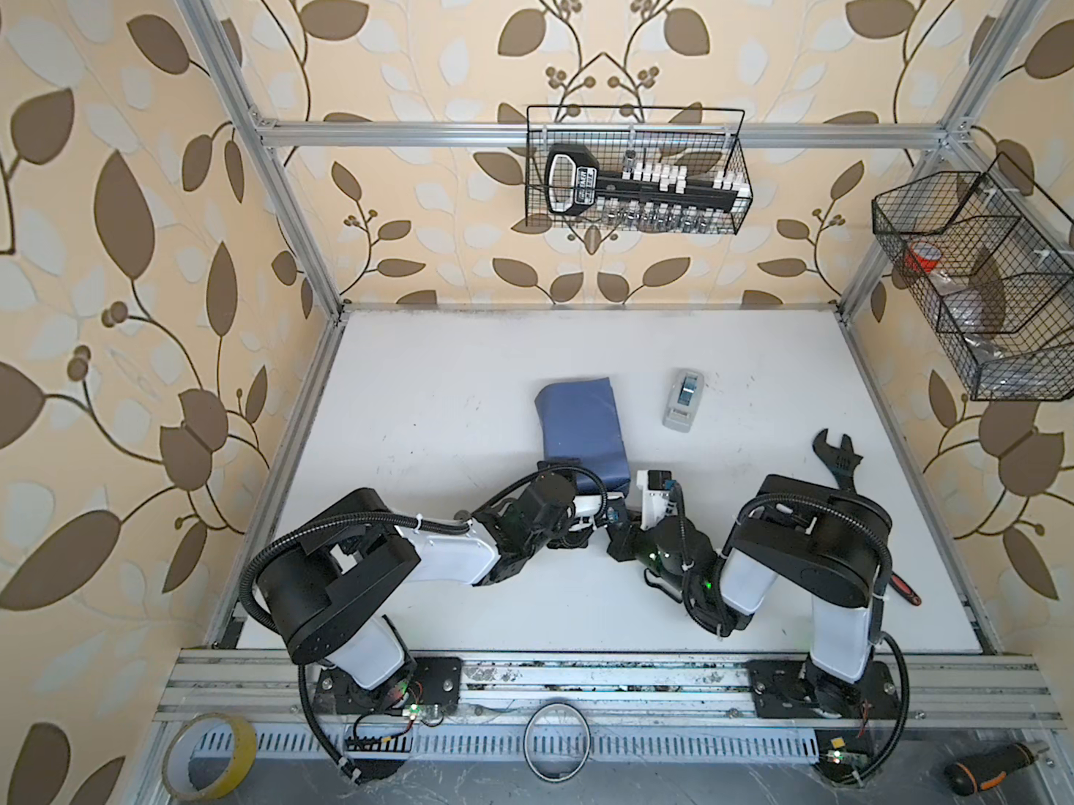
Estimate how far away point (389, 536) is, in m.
0.51
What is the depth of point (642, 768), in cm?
70.1
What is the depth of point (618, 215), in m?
0.90
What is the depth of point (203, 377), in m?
0.83
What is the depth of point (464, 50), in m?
0.85
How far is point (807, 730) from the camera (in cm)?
72.1
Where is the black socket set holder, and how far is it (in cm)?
(575, 185), 85.9 cm
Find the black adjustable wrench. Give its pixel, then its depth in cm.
(841, 462), 96.7 cm
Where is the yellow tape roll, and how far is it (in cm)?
(244, 756), 71.4 cm
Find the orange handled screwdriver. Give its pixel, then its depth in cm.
(971, 775), 66.5 cm
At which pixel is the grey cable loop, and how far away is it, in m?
(586, 759), 0.702 m
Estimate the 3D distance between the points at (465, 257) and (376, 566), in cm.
80.0
